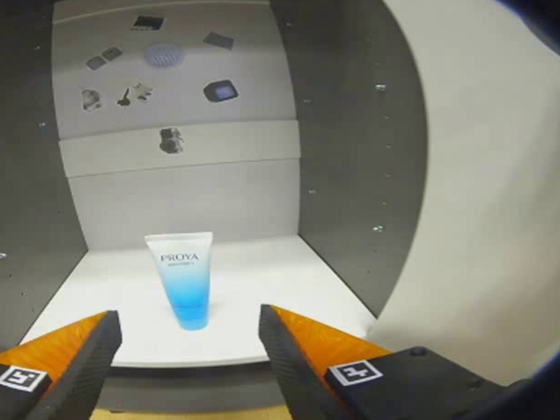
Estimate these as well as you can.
Looking at this photo, is pixel <403, 175> or pixel <73, 65> farther from where the picture was taken? Answer: My answer is pixel <73, 65>.
Can you tell how far pixel <197, 393> is from the camera? Answer: It's about 0.383 meters away.
Determine whether pixel <200, 260> is positioned farther from the camera than pixel <55, 97>. Answer: no
Estimate the real-world distance between pixel <73, 65> and pixel <197, 393>. Answer: It comes to 0.651 meters.
I'm trying to figure out how much farther back pixel <274, 198> is than pixel <387, 243>. Any idea? Answer: Pixel <274, 198> is 0.237 meters farther back.
Estimate the real-world distance between pixel <274, 198> and pixel <387, 243>. Answer: Somewhere around 0.272 meters.
